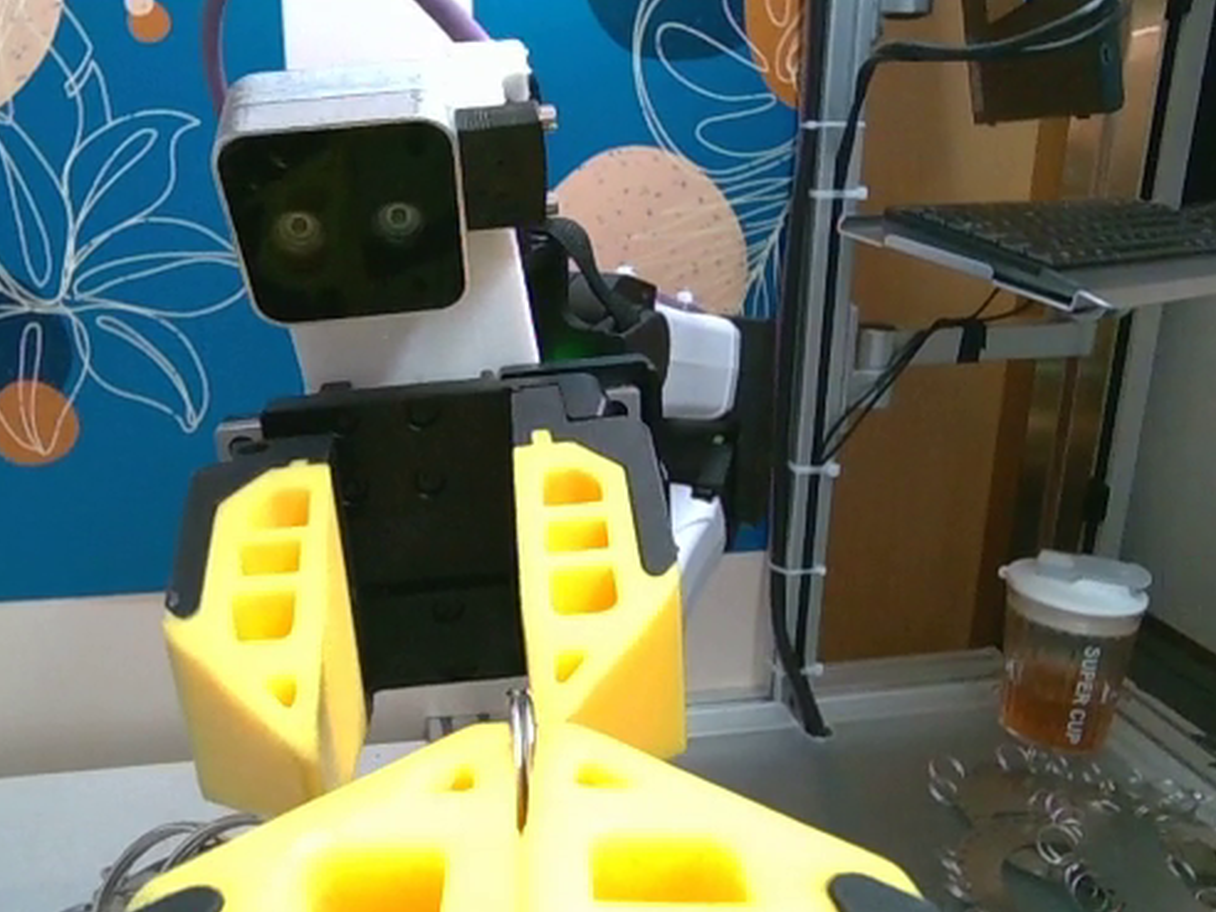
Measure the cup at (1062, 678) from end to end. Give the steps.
True size ≈ 14.3 cm
Opposite edges: (1054, 747), (1078, 556)
Size in pixels = √((1078 - 1054)² + (747 - 556)²) = 193 px
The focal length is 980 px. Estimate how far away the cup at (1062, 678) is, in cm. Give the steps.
Depth = focal length × true size / size in pixels = 980 × 14.3 / 193 = 72.6 cm
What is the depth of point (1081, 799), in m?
0.654
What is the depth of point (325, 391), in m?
0.204
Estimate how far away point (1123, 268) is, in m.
0.589
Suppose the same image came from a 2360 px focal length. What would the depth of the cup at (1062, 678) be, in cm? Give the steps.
Depth = focal length × true size / size in pixels = 2360 × 14.3 / 193 = 174.9 cm
